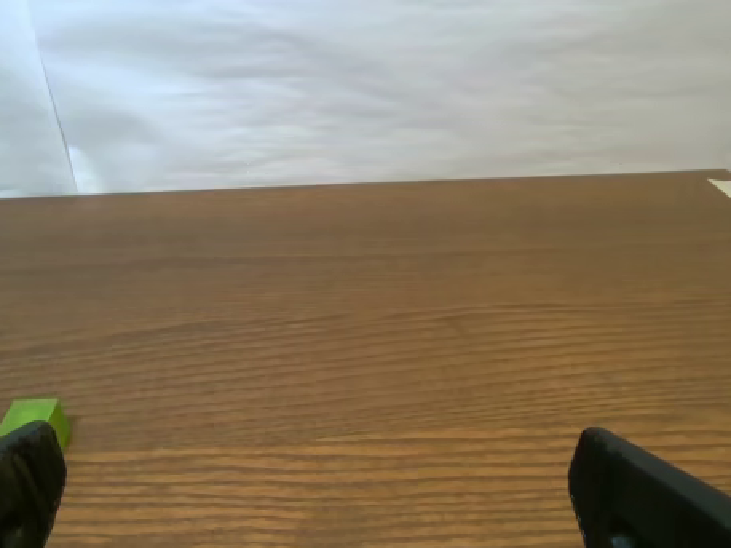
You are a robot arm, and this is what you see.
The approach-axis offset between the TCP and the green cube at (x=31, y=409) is 158 mm.
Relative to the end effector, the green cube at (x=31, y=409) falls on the left.
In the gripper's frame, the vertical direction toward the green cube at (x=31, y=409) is down.
